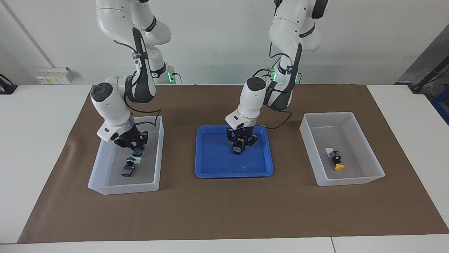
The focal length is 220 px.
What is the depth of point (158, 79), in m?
1.314
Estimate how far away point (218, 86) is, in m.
1.241
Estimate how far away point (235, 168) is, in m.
0.941
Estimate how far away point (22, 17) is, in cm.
148.7
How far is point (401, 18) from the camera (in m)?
1.621
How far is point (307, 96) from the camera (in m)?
1.199
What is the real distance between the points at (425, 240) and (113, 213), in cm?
117.3
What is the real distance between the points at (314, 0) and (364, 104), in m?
0.676
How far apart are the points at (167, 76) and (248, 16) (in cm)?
75.1
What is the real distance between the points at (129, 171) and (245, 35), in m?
1.323
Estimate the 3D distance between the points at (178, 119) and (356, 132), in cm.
84.8
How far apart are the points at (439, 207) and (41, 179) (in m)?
1.631
